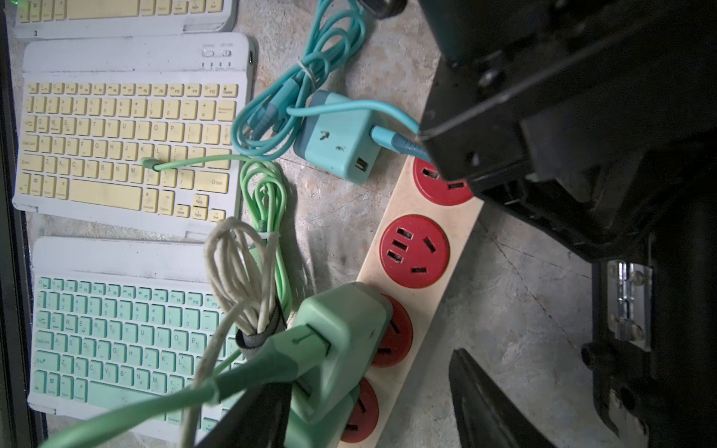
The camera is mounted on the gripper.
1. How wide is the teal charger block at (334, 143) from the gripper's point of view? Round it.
5 cm.
